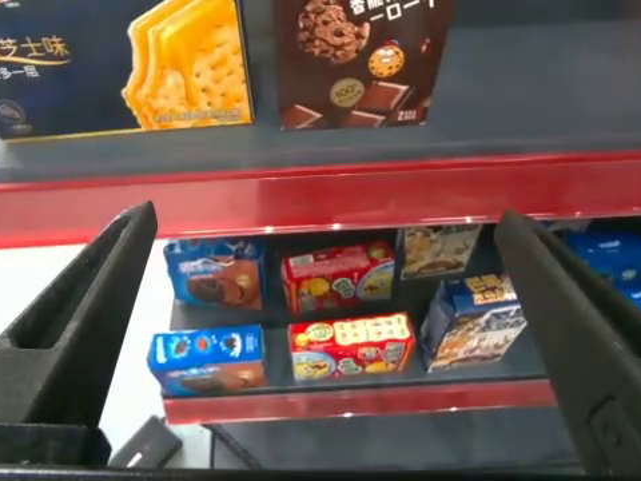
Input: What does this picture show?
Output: A gripper's dark fingers are in front of grey shelves with red edges that hold colourful snack boxes.
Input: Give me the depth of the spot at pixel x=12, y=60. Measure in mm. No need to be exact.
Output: 229 mm
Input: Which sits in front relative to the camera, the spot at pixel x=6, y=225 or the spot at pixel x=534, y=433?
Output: the spot at pixel x=6, y=225
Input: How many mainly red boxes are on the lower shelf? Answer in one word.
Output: Two
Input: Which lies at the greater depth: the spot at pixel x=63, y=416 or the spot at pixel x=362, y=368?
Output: the spot at pixel x=362, y=368
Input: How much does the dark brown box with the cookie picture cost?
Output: Can't tell from the photo.
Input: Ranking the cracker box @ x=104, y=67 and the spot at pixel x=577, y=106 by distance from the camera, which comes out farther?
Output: the spot at pixel x=577, y=106
